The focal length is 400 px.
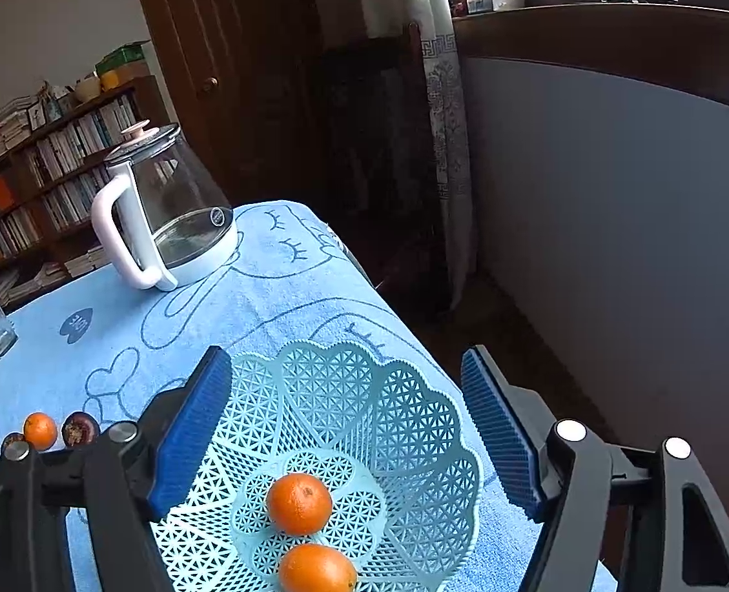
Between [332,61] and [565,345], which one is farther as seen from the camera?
[332,61]

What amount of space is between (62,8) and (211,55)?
885mm

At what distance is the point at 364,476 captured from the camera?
0.243 m

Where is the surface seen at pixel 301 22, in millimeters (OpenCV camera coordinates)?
(-274, -1231, 1474)

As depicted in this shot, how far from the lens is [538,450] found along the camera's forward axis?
7.5 cm

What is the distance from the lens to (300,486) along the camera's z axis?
0.209m

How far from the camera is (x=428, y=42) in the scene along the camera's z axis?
0.841 m

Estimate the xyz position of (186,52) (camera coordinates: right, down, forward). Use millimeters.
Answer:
(-826, -1113, 1450)

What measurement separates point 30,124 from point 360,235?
5.558ft

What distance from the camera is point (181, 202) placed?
437mm

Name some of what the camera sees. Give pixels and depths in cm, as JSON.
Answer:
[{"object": "pale blue lattice basket", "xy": [412, 409], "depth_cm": 23.8}]

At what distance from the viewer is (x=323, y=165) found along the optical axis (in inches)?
74.40

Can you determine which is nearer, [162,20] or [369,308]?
[369,308]

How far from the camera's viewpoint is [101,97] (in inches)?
50.58

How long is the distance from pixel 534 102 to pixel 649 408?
0.659 m

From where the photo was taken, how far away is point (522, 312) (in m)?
1.095

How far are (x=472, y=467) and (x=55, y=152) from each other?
6.890 feet

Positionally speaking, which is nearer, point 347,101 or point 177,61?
point 347,101
